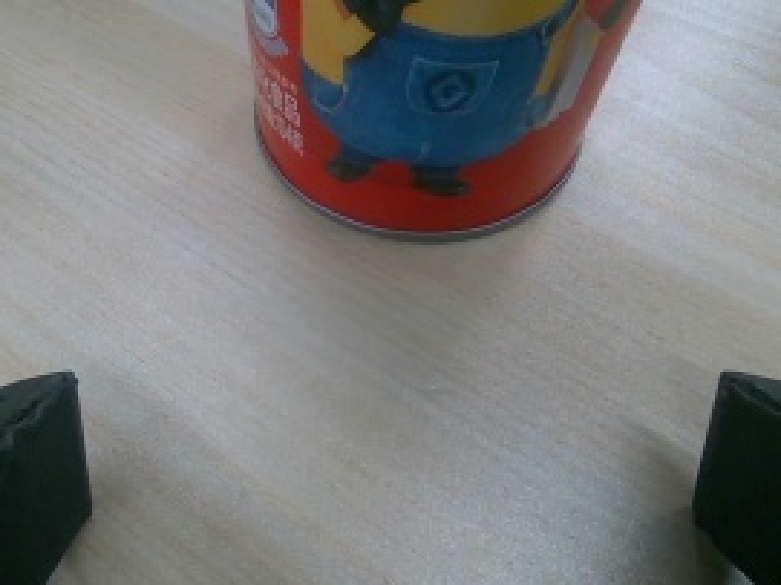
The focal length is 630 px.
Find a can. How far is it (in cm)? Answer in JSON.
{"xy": [427, 96], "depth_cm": 9.3}
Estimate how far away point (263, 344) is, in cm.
11.4
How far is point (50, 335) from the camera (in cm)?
11.5
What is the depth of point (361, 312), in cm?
11.7
